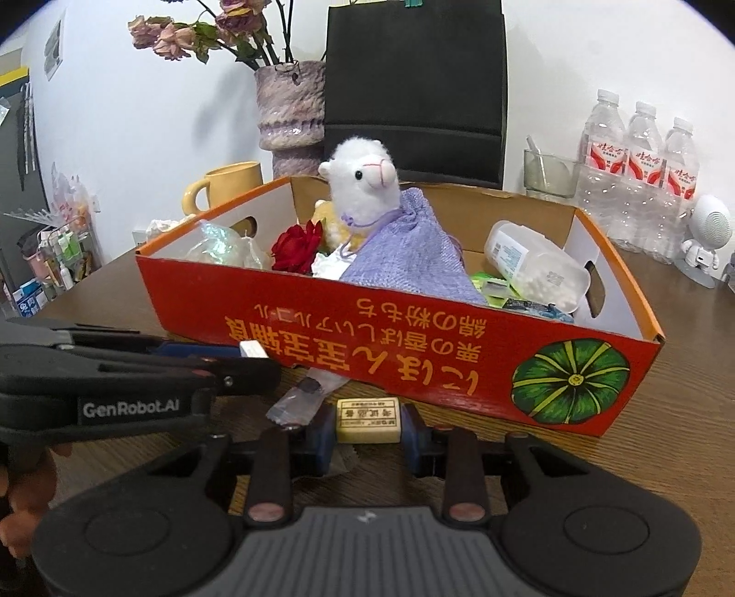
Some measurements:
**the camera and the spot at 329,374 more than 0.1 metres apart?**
yes

